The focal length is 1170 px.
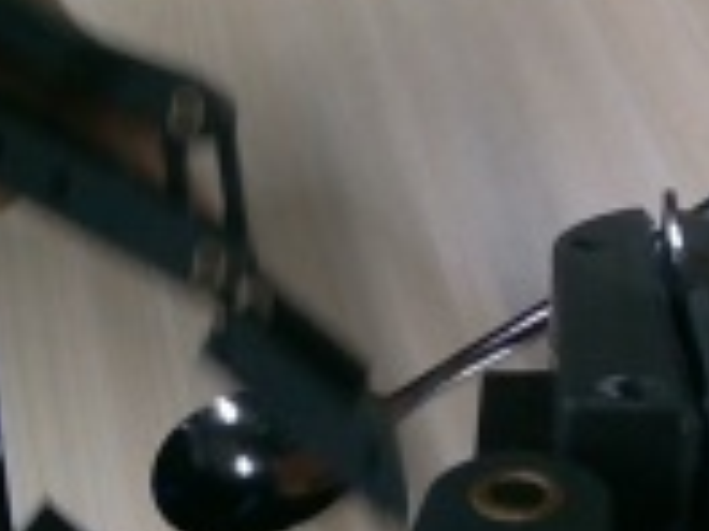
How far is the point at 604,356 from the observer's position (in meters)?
0.080

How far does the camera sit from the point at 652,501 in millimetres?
74

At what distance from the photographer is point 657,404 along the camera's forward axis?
7.3 cm

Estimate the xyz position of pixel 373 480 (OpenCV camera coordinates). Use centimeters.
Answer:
(0.4, 3.2, 17.9)

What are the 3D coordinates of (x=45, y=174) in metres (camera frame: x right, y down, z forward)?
(-0.042, -0.013, 0.173)

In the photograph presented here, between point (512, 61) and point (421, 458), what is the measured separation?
0.094 m

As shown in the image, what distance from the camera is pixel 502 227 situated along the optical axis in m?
0.259

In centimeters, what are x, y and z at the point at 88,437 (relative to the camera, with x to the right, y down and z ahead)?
(-6.4, 4.3, 30.7)

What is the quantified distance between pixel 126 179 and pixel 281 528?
4.18 inches

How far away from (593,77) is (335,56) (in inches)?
2.93

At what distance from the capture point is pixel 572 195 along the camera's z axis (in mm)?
252

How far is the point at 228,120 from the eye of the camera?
0.176 meters

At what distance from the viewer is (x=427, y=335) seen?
0.261 meters

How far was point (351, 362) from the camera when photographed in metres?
0.187

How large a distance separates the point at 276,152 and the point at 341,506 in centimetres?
9.4

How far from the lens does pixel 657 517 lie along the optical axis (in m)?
0.074
